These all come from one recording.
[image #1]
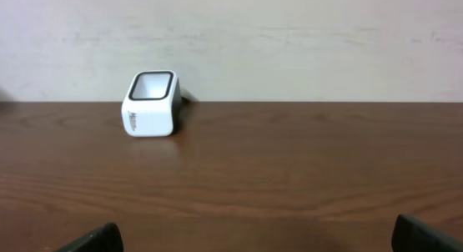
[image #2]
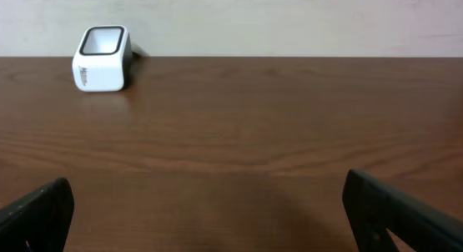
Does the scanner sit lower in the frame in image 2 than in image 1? no
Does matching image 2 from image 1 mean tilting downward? yes
